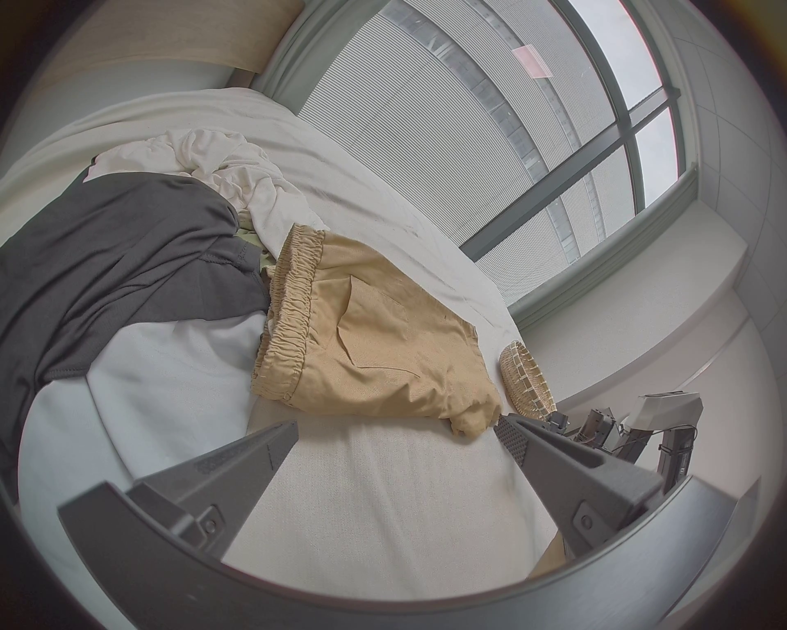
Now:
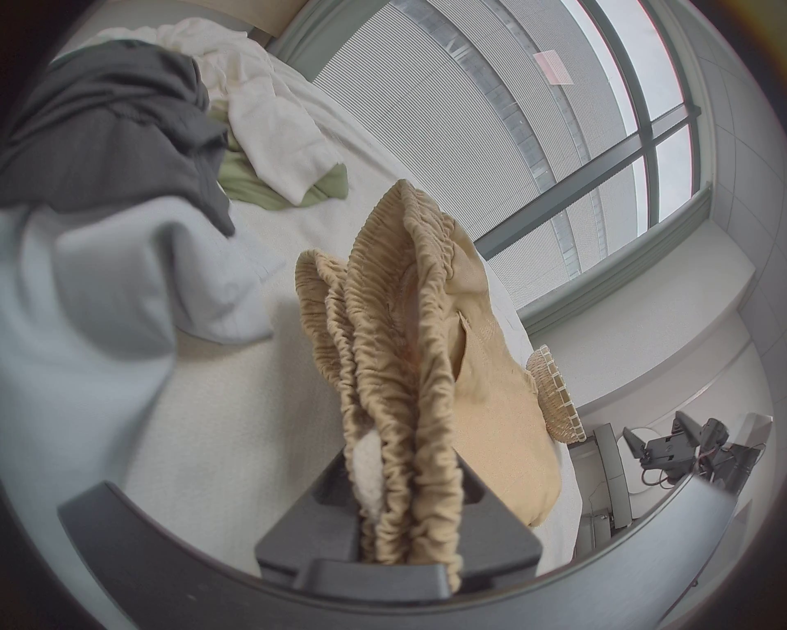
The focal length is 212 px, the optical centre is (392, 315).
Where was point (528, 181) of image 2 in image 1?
[521, 172]
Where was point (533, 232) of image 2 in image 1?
[529, 223]
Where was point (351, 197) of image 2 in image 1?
hidden
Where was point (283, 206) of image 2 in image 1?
hidden
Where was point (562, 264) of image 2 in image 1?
[561, 250]
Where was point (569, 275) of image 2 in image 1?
[570, 260]
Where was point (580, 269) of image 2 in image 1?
[579, 255]
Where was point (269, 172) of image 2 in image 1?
hidden
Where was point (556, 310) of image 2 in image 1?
[558, 296]
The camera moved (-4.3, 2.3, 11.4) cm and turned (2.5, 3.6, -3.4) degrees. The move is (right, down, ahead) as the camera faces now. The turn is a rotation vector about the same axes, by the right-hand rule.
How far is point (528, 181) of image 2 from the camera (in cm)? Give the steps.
Match in image 1: (521, 172)
Lens distortion: too large to triangulate
Depth ≈ 100.7 cm
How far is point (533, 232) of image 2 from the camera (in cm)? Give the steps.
Match in image 1: (529, 223)
Lens distortion: too large to triangulate
Depth ≈ 115.3 cm
